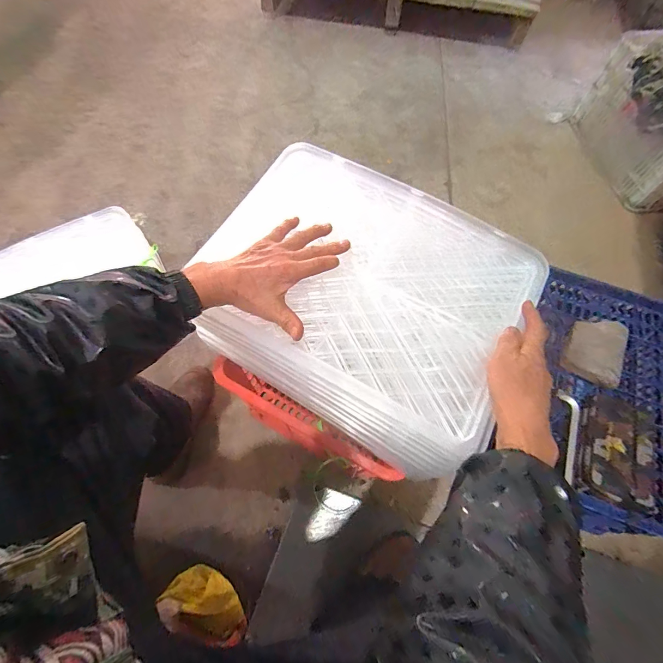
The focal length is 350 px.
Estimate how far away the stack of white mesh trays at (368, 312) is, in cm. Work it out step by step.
Edges: (190, 260), (492, 420)
True size ~ 49.1 cm
Apparent size = sqrt((492 - 190)**2 + (420 - 260)**2) = 342 px
Depth = focal length * true size / apparent size = 350 * 49.1 / 342 = 50.2 cm
